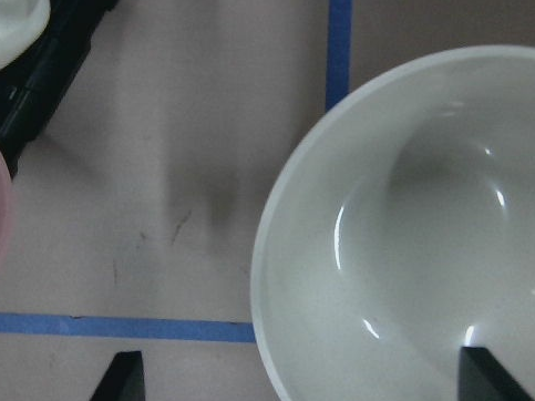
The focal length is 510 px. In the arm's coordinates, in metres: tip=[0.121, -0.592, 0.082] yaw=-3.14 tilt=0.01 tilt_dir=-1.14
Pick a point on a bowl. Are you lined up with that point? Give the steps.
Bowl: at (435, 223)
Where the gripper would land: (286, 281)
Offset right in the picture ≈ 0.067 m
Offset up in the picture ≈ 0.027 m
Picture right, in the arm's axes = (cos(yaw), sin(yaw)) = (cos(-3.14), sin(-3.14)) = (-1.000, -0.002)
Picture up, in the arm's axes = (-sin(yaw), cos(yaw)) = (0.002, -1.000)
Move = offset right · picture right + offset up · picture up = 0.067 · (-1.000, -0.002) + 0.027 · (0.002, -1.000) = (-0.067, -0.027) m
Target = tip + move = (0.121, -0.592) + (-0.067, -0.027) = (0.054, -0.619) m
Distance to move = √((-0.067)² + (-0.027)²) = 0.072 m
Lined up (within 0.02 m)? 0.072 ≥ 0.02, so no
